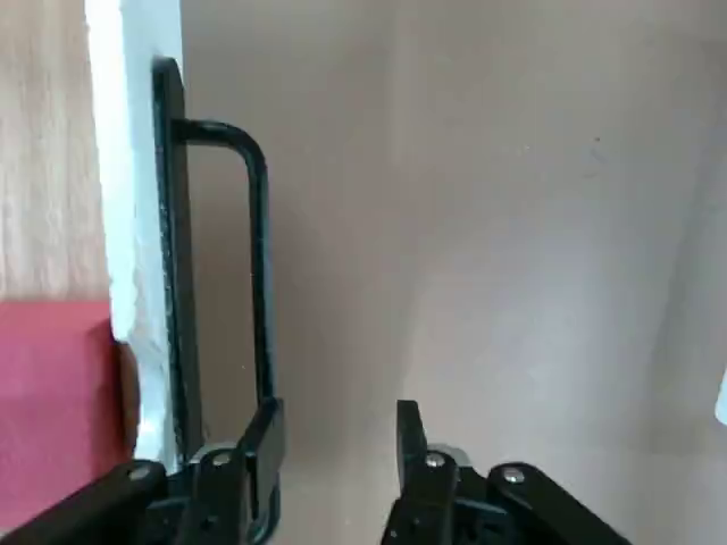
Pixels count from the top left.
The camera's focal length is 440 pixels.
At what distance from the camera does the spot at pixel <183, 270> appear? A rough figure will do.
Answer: 13 centimetres
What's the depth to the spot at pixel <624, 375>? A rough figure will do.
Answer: 35 centimetres
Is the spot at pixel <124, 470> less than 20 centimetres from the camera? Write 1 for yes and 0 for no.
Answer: 1
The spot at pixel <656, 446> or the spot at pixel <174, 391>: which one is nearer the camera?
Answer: the spot at pixel <174, 391>
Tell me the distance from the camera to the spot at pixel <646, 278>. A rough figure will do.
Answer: 34 centimetres
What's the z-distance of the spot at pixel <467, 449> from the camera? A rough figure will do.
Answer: 34 centimetres
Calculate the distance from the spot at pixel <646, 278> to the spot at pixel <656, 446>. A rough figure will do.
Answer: 15 centimetres
